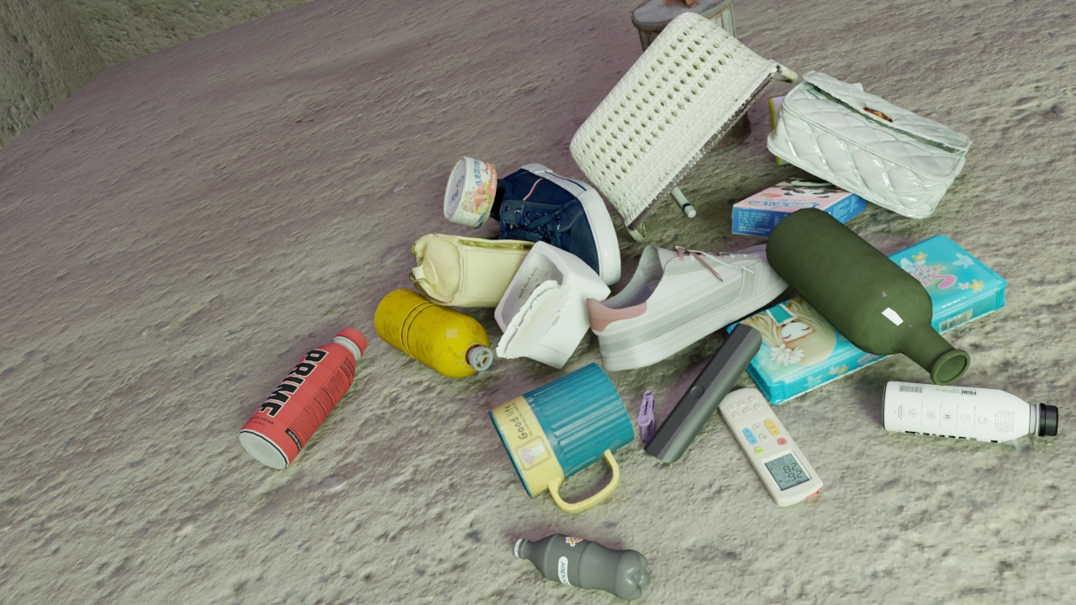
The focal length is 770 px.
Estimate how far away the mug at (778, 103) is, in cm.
94.4
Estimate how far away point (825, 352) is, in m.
0.686
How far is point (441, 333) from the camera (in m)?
0.817
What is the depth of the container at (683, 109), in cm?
88.4
